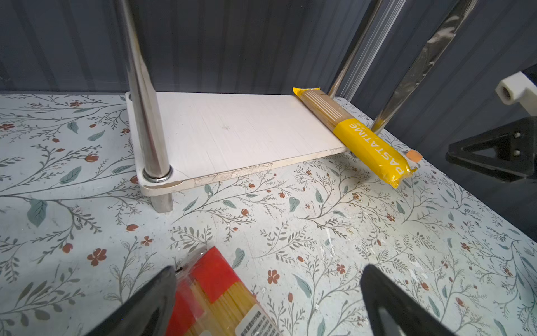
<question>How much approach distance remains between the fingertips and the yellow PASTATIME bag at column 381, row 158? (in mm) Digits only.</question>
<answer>249</answer>
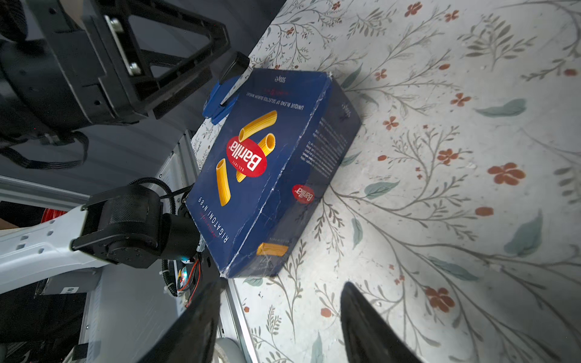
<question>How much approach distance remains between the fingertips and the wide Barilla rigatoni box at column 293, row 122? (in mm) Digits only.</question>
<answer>129</answer>
